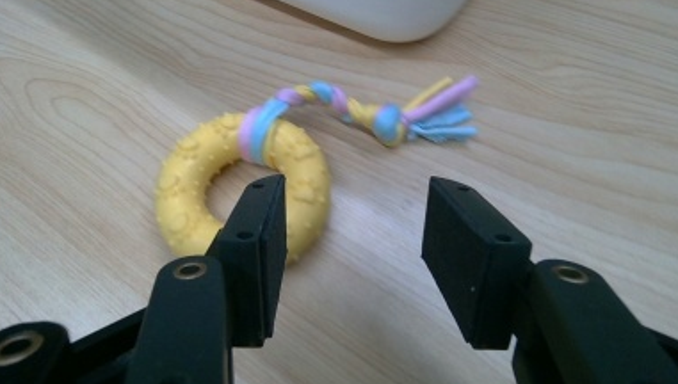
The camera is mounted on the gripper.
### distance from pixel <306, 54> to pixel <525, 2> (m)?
about 0.129m

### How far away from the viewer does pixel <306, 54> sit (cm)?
about 20.3cm

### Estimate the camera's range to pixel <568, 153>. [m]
about 0.174m

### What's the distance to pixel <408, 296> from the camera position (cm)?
about 14.4cm

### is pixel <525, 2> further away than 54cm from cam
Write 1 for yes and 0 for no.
0

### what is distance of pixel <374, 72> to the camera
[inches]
about 7.7in

